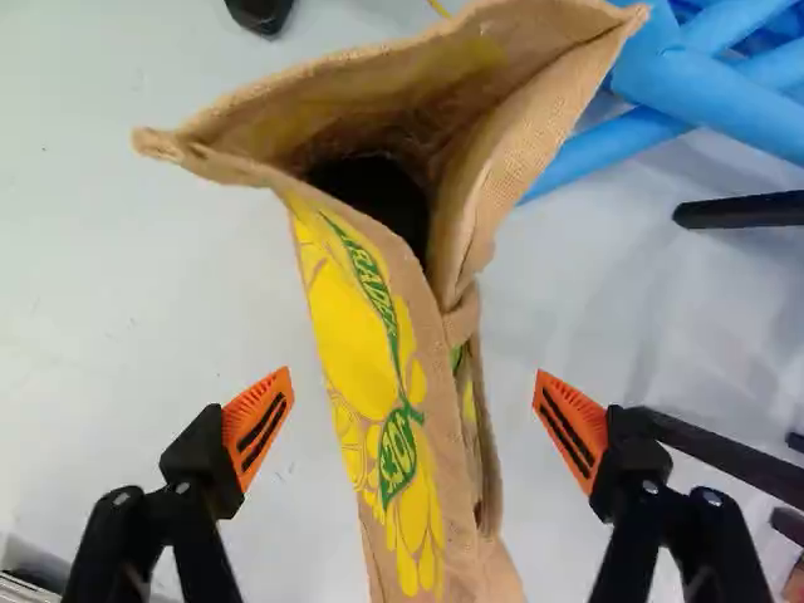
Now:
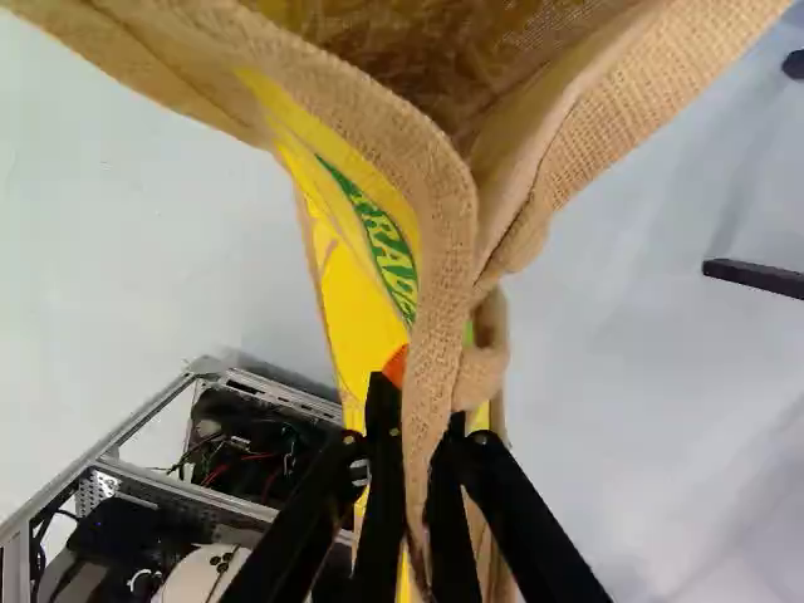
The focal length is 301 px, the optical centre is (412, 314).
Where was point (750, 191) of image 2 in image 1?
[657, 336]
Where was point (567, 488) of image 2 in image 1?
out of view
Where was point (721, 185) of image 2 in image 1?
[628, 330]
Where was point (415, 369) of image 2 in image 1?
moved
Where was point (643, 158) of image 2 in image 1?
[545, 302]
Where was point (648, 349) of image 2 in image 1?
[579, 513]
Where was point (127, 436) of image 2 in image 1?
out of view
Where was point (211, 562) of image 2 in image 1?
out of view
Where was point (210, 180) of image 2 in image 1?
out of view
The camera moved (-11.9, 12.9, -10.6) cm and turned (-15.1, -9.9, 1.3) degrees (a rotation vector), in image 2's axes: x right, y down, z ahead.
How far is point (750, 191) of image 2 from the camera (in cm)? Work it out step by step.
In image 1: (657, 336)
Lens distortion: too large to triangulate
Depth by eye ≈ 53.4 cm
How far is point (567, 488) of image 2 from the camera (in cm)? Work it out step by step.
In image 1: out of view, so can't triangulate
Depth by eye ≈ 81.7 cm
